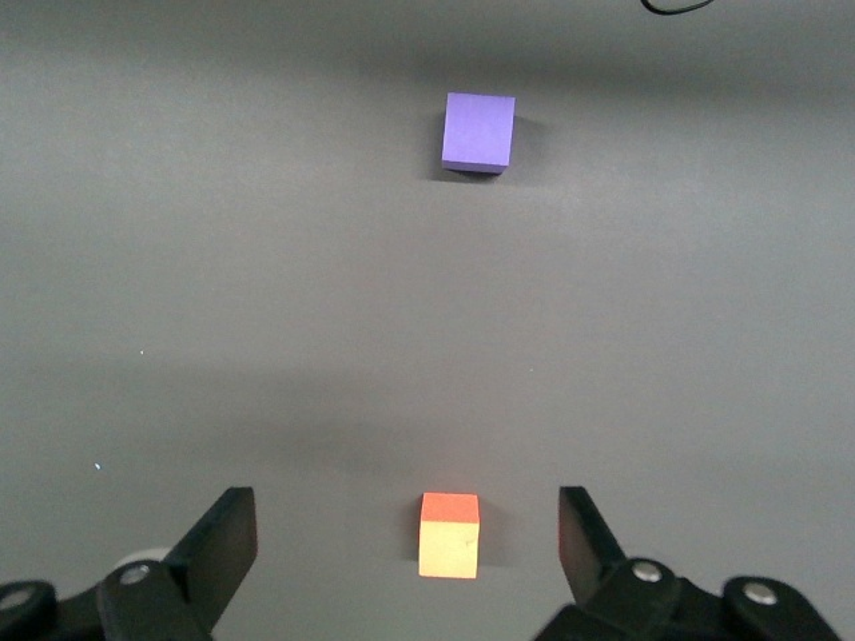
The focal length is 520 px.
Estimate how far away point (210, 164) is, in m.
0.537
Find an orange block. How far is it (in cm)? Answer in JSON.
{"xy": [449, 528], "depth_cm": 52.6}
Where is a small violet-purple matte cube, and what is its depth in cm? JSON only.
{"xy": [478, 120], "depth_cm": 46.3}
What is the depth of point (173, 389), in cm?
57.8
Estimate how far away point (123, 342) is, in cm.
57.2
